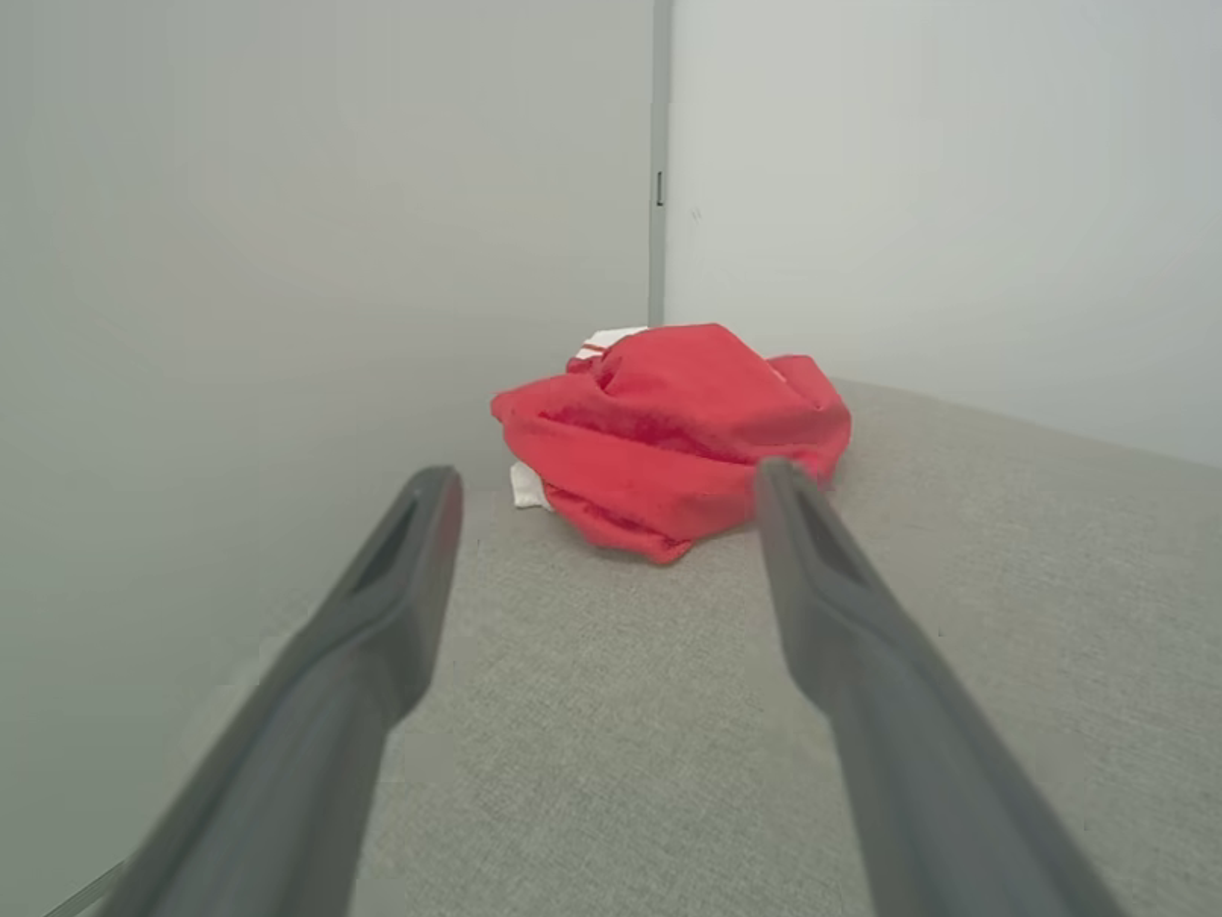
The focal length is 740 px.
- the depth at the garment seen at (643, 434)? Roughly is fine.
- The distance from the camera to the garment seen at (643, 434) is 38 cm.
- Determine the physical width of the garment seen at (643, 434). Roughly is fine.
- The estimated width of the garment seen at (643, 434) is 12 cm.
